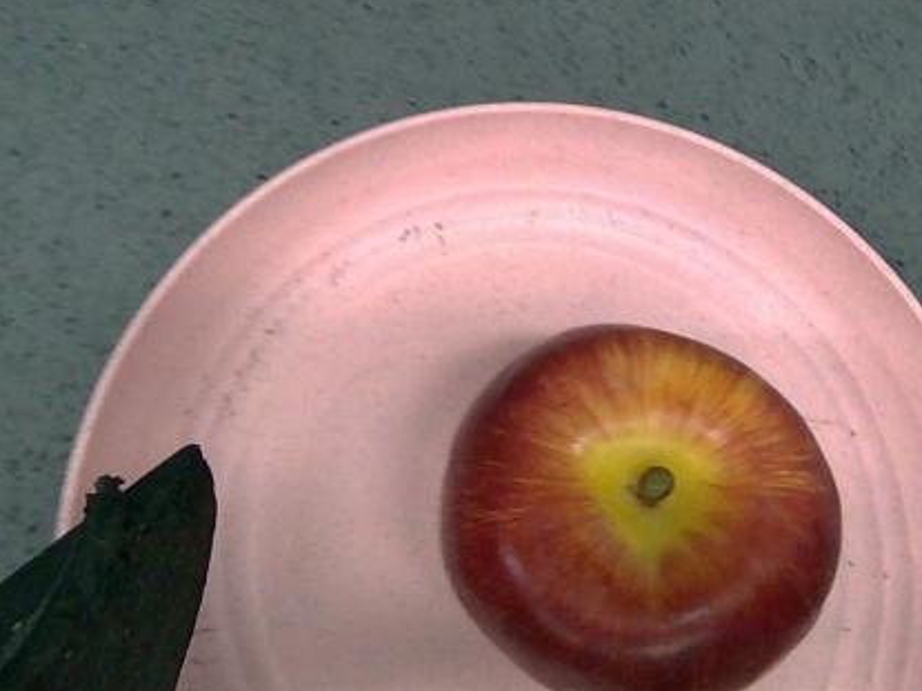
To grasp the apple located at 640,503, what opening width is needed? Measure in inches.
About 3.0 in, judging by the image.
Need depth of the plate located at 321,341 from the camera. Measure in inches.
It's about 9.4 in away.
